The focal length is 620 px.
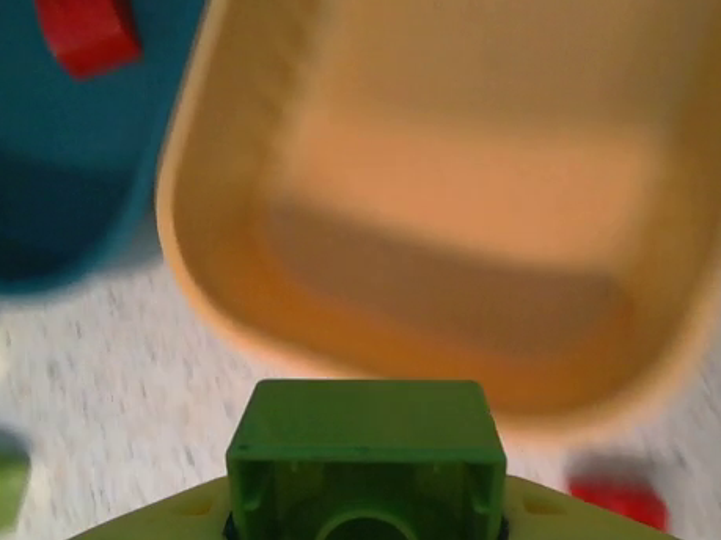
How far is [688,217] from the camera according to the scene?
19.1 centimetres

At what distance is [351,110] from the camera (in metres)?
0.242

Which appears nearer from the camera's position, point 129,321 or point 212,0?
point 212,0

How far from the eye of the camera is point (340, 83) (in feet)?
0.797

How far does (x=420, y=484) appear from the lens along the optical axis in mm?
80

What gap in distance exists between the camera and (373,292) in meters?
0.238

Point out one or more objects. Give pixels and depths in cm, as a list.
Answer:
- light green square brick [368, 504]: 7.6 cm
- yellow-orange tub [516, 137]: 23.1 cm

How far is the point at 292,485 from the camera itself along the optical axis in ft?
0.267

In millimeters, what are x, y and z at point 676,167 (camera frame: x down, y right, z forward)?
(-36, 109, 213)

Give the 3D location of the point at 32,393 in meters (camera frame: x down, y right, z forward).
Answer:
(0.054, -0.143, 0.266)

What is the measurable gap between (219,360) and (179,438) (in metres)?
0.037

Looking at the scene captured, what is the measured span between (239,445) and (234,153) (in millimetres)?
159

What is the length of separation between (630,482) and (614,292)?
70 mm

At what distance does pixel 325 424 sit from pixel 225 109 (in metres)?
0.150

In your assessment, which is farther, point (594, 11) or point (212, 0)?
point (594, 11)

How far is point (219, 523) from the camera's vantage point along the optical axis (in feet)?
0.244

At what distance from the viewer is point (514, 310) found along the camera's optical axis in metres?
0.229

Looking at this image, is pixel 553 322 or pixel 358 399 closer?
pixel 358 399
